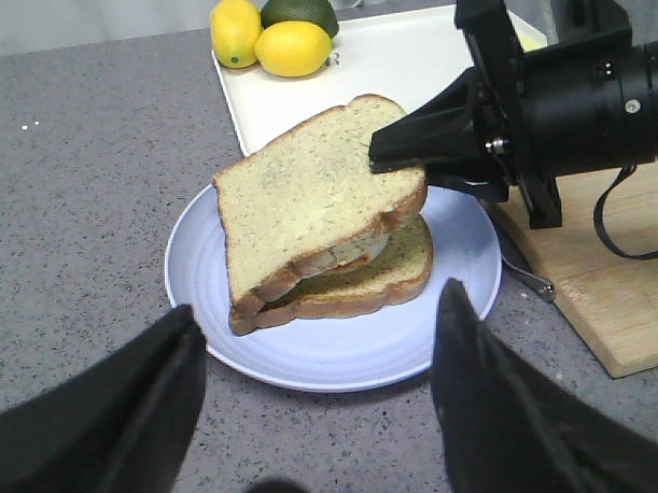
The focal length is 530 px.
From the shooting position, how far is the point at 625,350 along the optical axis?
1.016ft

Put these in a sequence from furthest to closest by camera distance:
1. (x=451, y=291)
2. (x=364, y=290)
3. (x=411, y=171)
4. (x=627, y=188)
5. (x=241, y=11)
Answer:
(x=241, y=11) → (x=627, y=188) → (x=364, y=290) → (x=411, y=171) → (x=451, y=291)

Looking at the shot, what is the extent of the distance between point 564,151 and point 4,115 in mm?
545

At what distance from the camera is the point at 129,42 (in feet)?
2.17

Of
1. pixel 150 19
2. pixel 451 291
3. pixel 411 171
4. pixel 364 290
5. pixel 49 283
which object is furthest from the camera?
pixel 150 19

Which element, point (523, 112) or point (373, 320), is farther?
point (373, 320)

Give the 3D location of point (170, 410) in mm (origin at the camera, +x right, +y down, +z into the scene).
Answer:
(-28, 29, 95)

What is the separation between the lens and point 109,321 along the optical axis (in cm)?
35.6

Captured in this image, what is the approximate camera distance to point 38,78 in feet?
1.97

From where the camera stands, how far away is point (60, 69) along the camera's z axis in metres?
0.61

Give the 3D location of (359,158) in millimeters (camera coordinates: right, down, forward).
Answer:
(18, -52, 311)

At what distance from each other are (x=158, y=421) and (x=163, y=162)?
42.3cm

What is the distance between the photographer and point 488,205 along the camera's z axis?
41.0 cm

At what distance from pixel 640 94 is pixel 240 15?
0.45m

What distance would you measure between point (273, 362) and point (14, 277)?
0.691 feet

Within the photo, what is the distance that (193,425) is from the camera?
10.8 cm

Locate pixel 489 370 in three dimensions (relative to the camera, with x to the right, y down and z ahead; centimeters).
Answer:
(2.7, 2.1, 9.1)

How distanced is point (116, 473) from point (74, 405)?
1.2cm

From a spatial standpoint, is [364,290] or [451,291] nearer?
[451,291]

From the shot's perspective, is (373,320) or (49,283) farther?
(49,283)

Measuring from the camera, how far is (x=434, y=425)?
0.30 meters

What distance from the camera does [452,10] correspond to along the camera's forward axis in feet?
2.22

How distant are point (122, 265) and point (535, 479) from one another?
0.36 metres
